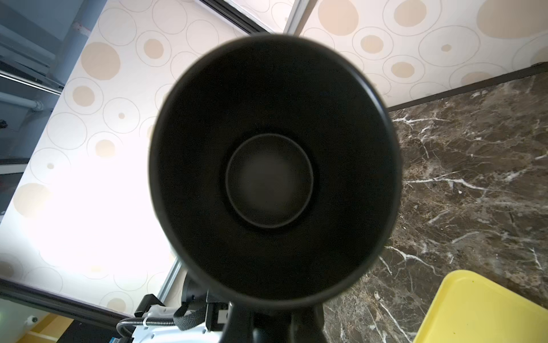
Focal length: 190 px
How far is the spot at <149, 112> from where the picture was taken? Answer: 624 millimeters
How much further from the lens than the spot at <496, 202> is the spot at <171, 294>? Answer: 368 millimeters
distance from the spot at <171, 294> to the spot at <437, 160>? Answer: 880 millimeters
